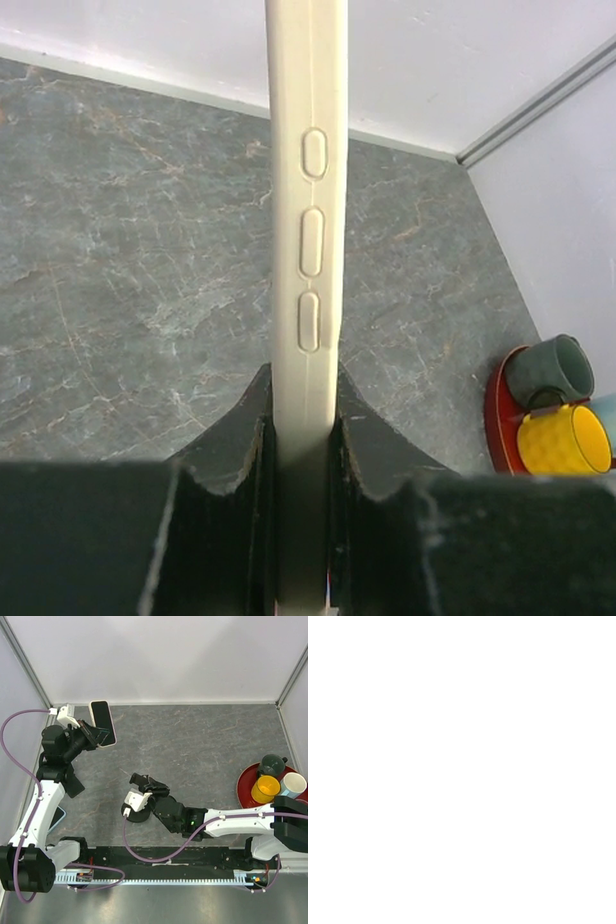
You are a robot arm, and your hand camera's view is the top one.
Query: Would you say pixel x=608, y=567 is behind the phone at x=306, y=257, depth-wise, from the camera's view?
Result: no
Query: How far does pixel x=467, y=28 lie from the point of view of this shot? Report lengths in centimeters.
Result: 65.3 cm
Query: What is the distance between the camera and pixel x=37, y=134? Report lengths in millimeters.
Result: 442 mm
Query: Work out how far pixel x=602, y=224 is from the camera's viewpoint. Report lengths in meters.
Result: 0.803 m
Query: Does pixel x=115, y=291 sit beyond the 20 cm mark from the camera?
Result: yes
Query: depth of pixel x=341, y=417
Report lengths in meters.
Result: 0.100 m
